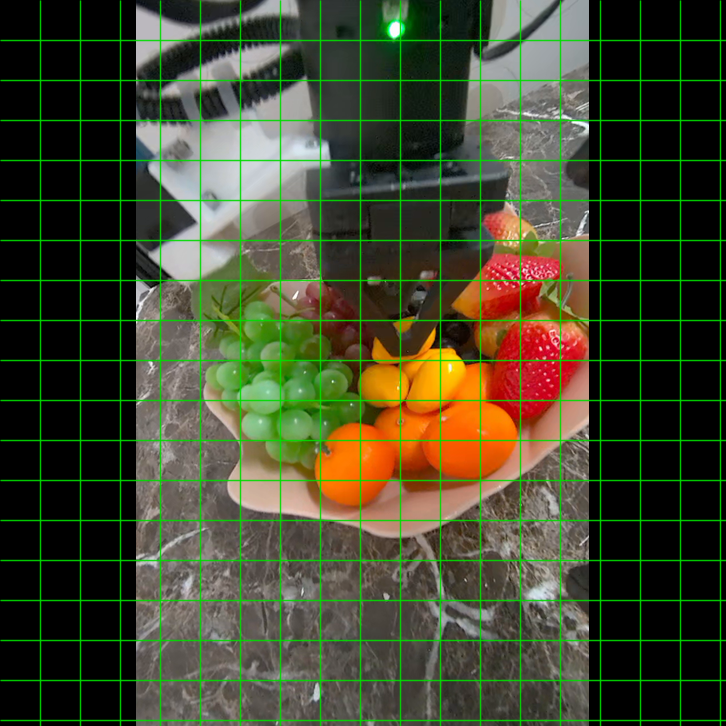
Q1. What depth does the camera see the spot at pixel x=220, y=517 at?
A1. 0.291 metres

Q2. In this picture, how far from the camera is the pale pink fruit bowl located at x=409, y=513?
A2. 0.175 metres

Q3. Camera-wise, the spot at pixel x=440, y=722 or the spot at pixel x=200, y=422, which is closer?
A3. the spot at pixel x=440, y=722

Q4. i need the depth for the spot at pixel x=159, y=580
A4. 0.279 metres

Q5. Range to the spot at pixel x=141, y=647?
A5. 0.252 metres

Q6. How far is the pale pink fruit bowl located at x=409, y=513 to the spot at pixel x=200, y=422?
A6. 0.254 metres

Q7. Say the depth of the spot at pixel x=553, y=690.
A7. 0.161 metres

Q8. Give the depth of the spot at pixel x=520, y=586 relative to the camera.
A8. 0.189 metres

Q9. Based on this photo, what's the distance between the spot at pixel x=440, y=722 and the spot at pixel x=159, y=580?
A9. 0.206 metres

